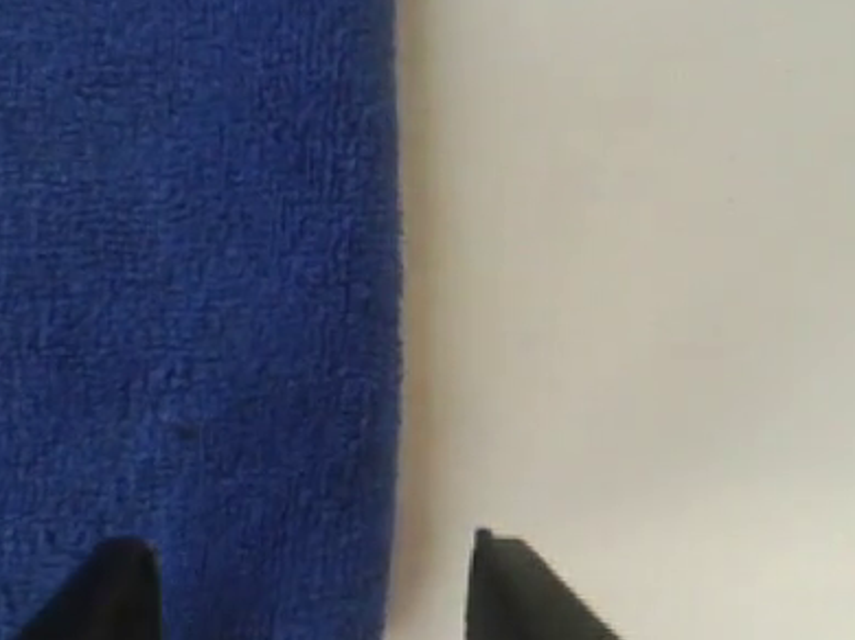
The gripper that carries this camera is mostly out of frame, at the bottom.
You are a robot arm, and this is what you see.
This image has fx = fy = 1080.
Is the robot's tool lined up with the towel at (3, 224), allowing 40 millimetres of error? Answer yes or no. No
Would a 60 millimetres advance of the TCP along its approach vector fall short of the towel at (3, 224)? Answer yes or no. No
